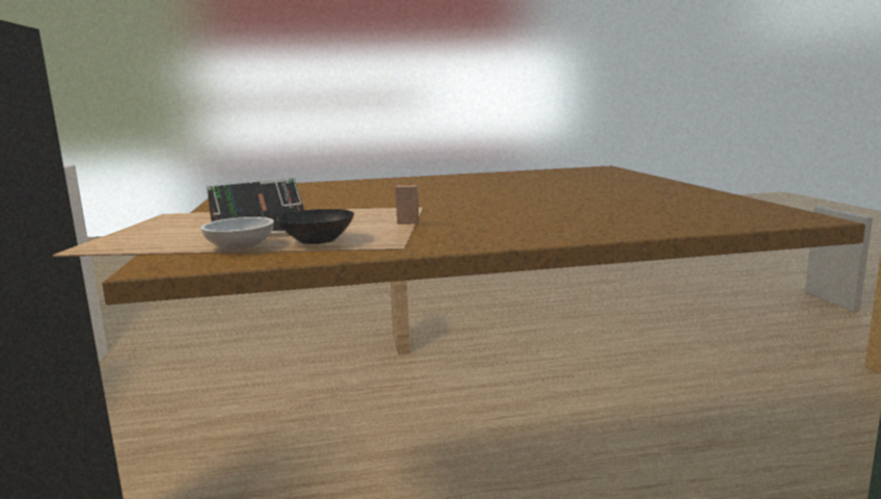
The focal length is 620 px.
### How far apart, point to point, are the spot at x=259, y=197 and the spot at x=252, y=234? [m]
0.25 m.

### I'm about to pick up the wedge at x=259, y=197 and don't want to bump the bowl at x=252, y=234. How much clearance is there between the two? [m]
0.13 m.

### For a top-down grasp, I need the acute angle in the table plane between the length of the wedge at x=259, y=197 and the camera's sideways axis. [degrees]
32 deg.

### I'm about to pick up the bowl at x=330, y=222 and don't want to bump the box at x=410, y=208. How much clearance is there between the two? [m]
0.08 m.

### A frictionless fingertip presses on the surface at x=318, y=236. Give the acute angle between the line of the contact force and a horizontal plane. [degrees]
45 deg.

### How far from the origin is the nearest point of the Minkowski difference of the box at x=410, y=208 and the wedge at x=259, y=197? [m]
0.19 m.

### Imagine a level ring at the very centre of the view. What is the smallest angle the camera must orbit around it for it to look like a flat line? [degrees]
14 deg.

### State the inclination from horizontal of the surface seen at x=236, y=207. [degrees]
55 deg.

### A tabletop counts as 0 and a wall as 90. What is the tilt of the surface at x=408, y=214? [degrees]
90 deg.

